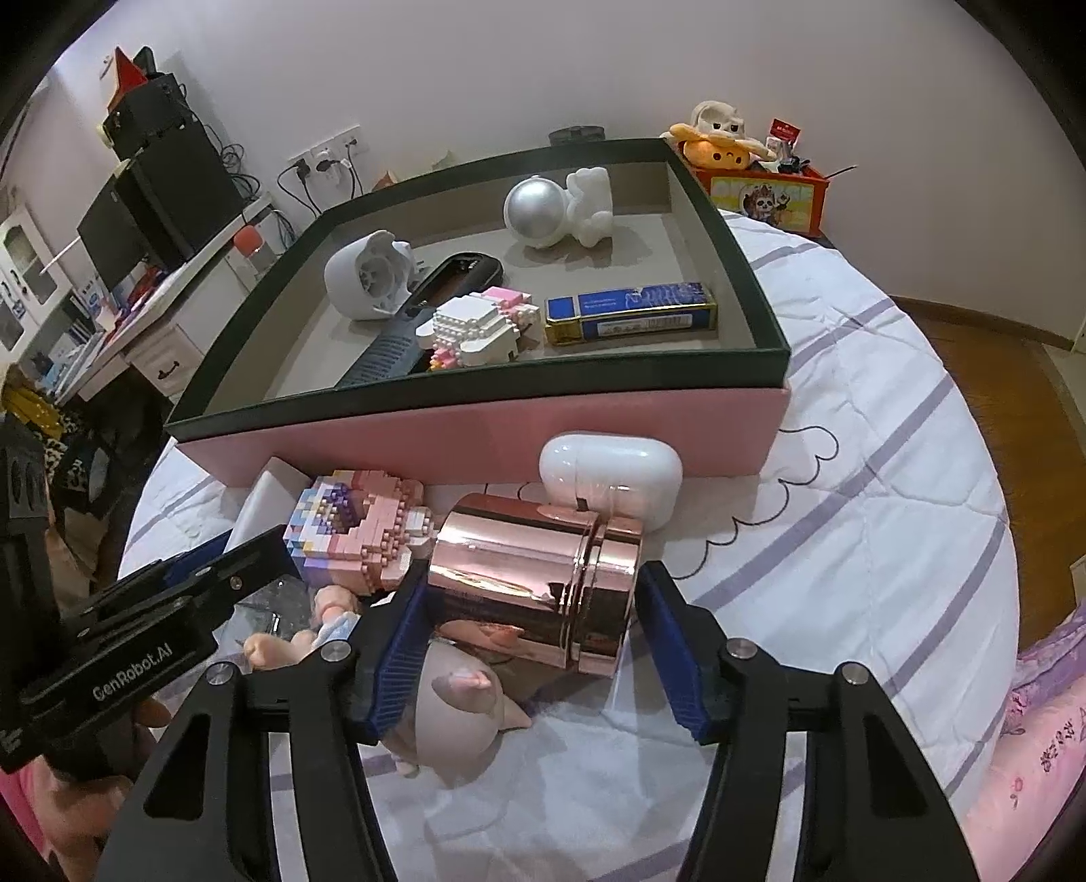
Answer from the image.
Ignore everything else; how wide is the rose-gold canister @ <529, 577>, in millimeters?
53
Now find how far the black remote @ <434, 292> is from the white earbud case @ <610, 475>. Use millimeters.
167
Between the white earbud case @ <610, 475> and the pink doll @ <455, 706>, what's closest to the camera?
pink doll
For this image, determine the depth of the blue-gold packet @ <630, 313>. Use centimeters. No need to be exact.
17
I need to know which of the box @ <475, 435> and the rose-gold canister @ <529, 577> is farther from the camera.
box
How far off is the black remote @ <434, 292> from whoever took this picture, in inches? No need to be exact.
9
